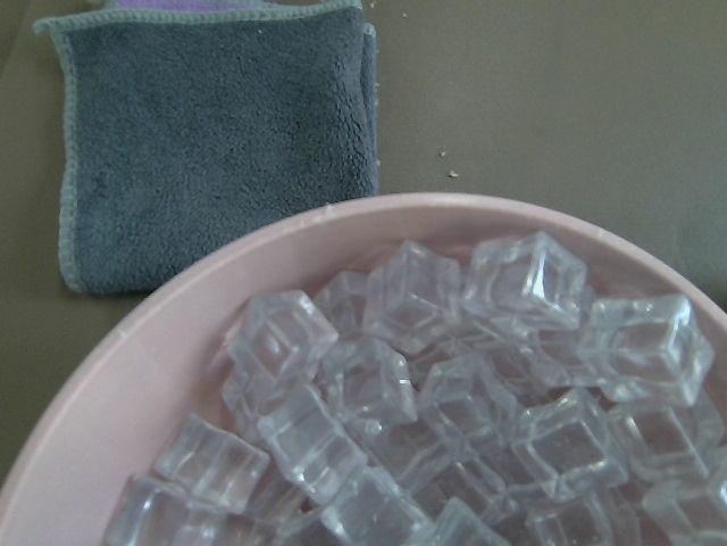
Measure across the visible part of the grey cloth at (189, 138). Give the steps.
True span ≈ 12.8 cm
Edge pixels: (65, 152), (375, 118)
Apparent span = √((375 − 65)² + (152 − 118)²) = 312 px
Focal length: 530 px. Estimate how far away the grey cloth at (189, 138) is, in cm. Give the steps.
Distance from the camera = focal length × true span ÷ apparent span = 530 × 12.8 ÷ 312 = 21.7 cm
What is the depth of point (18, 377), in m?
0.202
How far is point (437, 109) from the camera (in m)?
0.241
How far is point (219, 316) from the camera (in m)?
0.148
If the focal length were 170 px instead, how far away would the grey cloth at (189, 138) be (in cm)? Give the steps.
Distance from the camera = focal length × true span ÷ apparent span = 170 × 12.8 ÷ 312 = 7.0 cm
